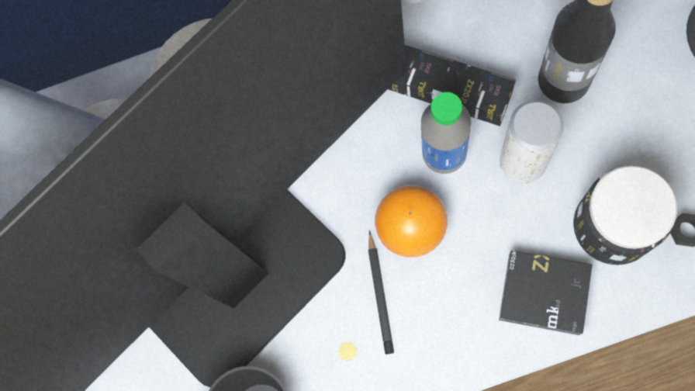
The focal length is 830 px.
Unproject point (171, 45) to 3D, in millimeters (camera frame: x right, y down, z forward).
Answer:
(-208, -177, 983)

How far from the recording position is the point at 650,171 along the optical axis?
83.0 cm

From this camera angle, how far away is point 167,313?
3.069ft

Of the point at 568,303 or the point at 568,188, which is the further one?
the point at 568,188

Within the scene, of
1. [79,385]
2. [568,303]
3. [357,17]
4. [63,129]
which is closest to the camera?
[357,17]

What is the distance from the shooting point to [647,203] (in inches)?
32.39

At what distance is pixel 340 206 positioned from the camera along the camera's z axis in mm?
955

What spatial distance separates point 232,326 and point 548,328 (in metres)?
0.34

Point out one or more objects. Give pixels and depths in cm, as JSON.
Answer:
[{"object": "pencil", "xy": [380, 296], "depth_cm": 91.6}, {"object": "jar", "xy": [625, 215], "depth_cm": 82.2}, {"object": "monitor", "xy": [209, 163], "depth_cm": 66.7}, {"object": "can", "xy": [530, 140], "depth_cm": 81.4}]

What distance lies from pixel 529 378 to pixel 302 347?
801 mm

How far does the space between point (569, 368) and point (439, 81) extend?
0.86m

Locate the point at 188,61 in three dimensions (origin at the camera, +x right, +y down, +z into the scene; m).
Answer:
(-0.101, -0.085, 0.530)

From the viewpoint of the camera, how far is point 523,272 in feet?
2.91

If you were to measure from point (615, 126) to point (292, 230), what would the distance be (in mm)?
385

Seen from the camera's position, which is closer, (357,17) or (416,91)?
(357,17)

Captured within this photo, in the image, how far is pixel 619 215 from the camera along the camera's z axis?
2.699 ft

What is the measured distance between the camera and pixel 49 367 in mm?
718

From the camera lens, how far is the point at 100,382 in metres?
0.93
